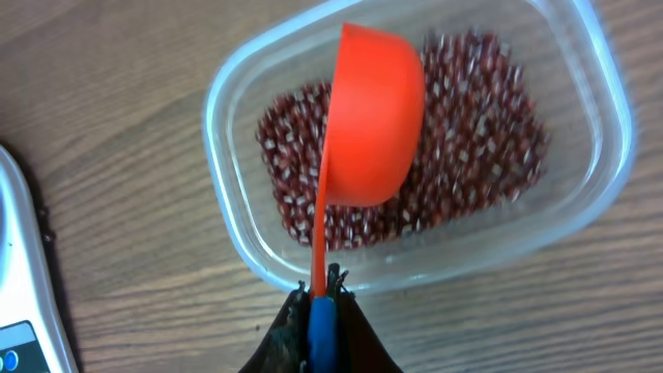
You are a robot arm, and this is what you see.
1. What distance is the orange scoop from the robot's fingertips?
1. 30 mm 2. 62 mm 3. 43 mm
2
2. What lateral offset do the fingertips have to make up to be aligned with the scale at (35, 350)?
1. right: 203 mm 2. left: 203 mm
2
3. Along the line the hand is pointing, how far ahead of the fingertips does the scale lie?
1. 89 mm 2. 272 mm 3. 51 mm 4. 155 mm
1
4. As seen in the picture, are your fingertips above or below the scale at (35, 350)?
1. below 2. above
2
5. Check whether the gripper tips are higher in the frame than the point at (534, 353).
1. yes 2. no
1
